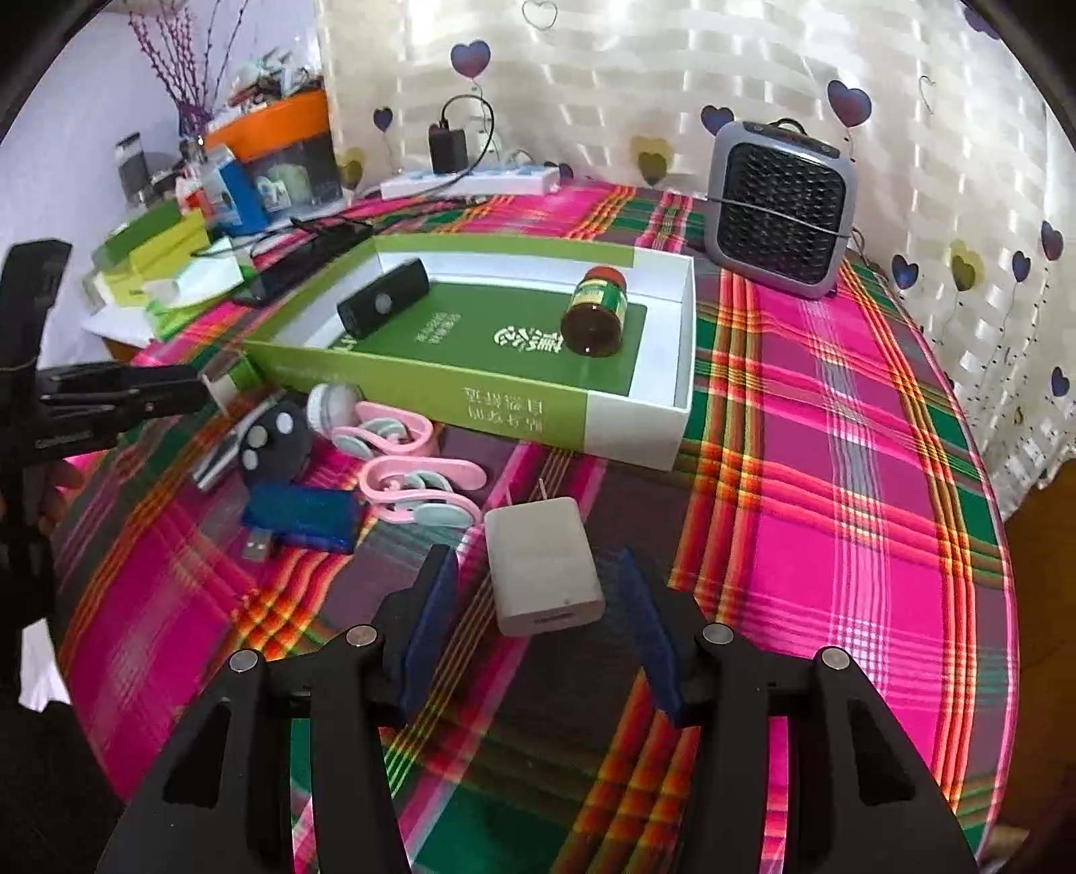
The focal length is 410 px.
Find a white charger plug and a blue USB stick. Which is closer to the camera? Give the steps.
White charger plug: pixel (543, 569), depth ≈ 11.9 cm
Blue USB stick: pixel (300, 515), depth ≈ 14.1 cm
Comparison: 11.9 < 14.1
Answer: white charger plug
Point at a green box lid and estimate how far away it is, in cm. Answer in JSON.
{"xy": [431, 387], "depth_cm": 16.8}
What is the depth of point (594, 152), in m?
0.461
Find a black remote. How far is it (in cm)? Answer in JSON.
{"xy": [273, 438], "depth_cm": 16.3}
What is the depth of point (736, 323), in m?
0.238
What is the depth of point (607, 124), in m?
0.420
